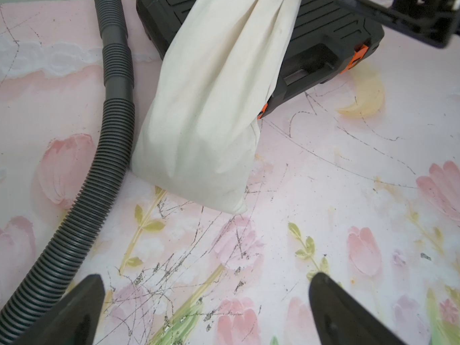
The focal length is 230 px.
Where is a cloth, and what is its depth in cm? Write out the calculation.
Position in the image: (193, 154)
Edge pixels: (163, 60), (273, 89)
Span in pixels = √((273 − 163)² + (89 − 60)²) = 114 px
Real span ≈ 11.9 cm
Depth = focal length × real span / span in pixels = 230 × 11.9 / 114 = 24.0 cm
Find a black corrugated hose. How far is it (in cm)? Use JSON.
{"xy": [39, 291], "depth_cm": 24.7}
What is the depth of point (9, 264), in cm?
28.8
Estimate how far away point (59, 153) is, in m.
0.341
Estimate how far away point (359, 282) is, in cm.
32.8
